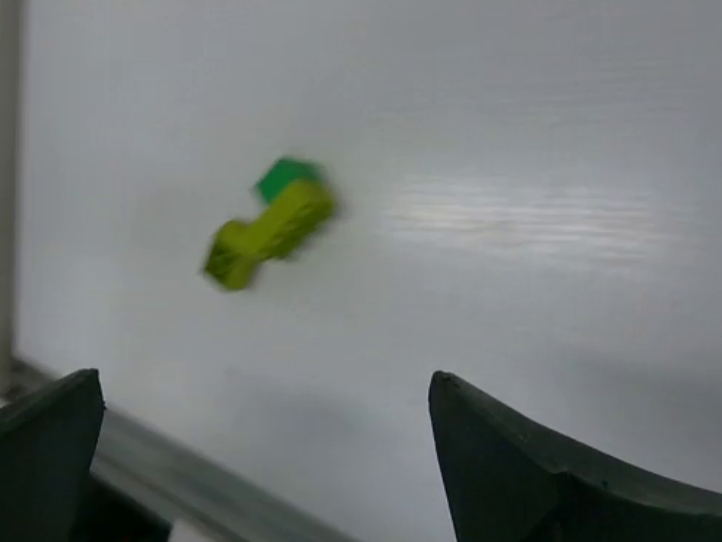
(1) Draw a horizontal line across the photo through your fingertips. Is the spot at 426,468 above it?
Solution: nope
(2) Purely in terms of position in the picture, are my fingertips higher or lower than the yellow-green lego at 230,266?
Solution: lower
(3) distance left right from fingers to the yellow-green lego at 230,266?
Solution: 3.8 centimetres to the left
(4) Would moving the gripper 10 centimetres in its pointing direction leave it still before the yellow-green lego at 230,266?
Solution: yep
